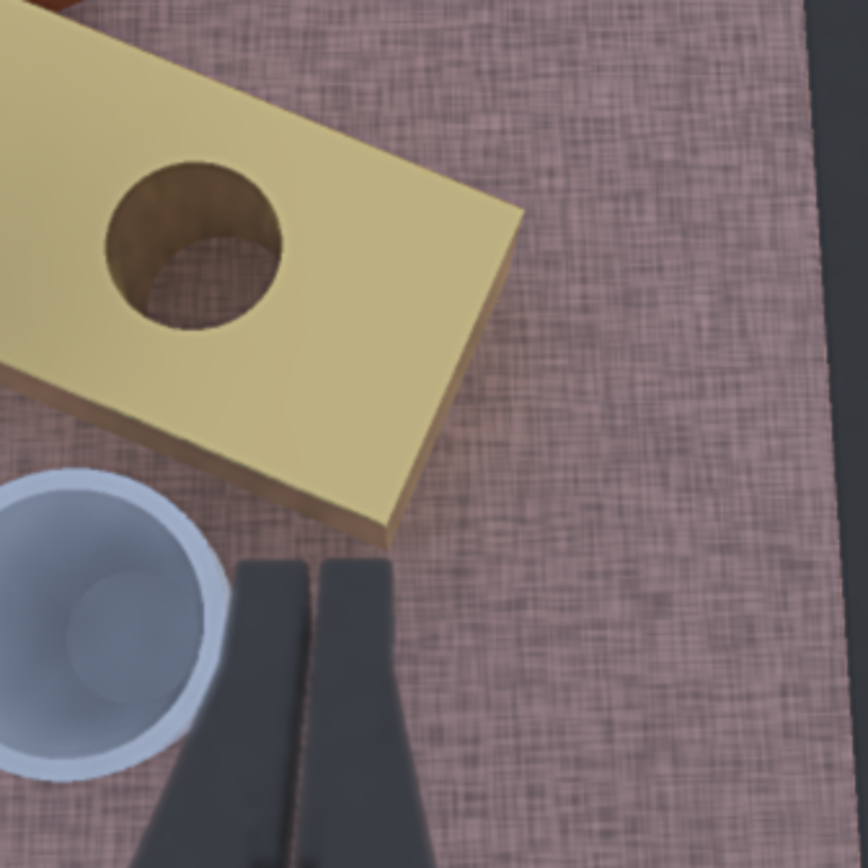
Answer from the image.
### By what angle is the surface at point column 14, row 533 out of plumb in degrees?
4

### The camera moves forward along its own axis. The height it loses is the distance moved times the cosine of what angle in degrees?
12

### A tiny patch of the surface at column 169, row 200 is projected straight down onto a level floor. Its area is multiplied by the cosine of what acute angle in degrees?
90

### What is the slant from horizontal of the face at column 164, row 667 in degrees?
0

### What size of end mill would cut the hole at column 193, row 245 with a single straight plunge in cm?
3.7

